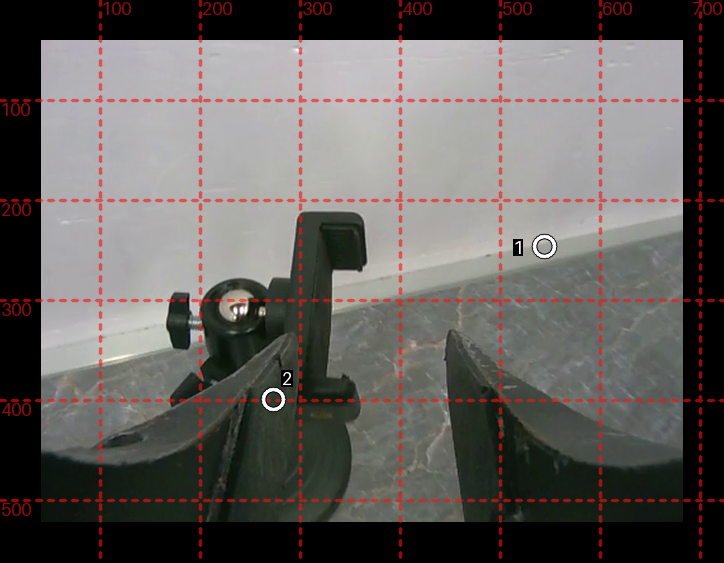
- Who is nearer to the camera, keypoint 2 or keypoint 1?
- keypoint 2
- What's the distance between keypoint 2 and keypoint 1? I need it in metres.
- 0.425 metres
